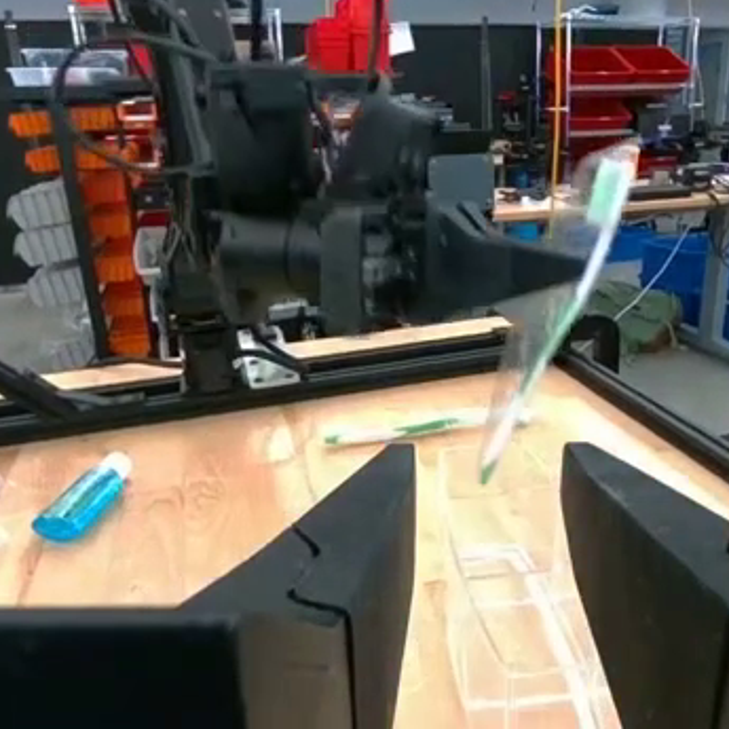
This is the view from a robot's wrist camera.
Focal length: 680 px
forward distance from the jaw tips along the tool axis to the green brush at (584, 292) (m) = 0.233
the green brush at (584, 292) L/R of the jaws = right
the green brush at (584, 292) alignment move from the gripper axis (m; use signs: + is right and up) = [0.070, -0.037]
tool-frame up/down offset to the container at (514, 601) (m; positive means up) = -0.227
